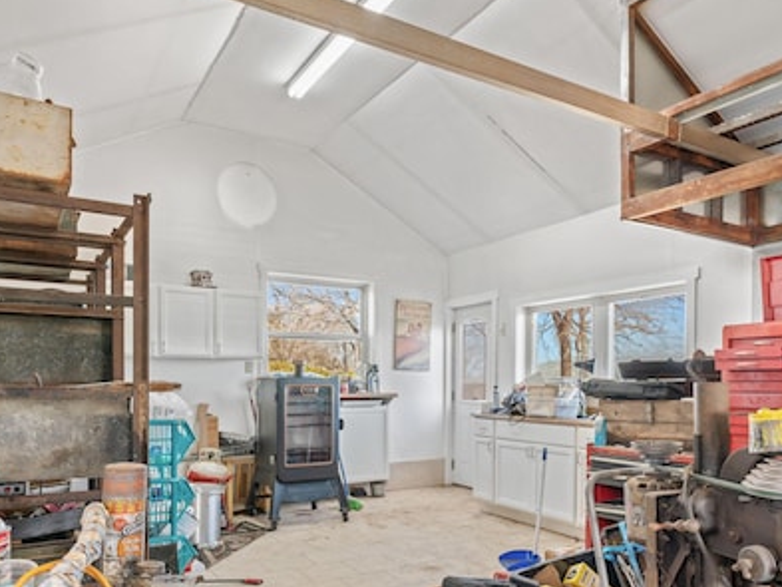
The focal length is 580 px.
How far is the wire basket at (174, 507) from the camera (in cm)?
322.9
